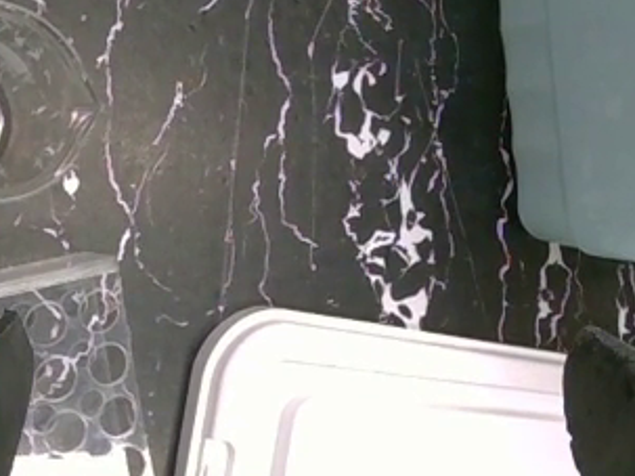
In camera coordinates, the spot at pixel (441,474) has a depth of 42.3 cm.
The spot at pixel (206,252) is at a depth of 36.9 cm.
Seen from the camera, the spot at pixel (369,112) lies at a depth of 41.2 cm.
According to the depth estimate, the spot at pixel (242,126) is 37.5 cm from the camera.
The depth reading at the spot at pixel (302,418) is 38.1 cm.
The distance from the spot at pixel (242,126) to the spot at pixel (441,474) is 18.6 cm.
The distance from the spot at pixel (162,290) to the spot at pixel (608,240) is 19.7 cm.
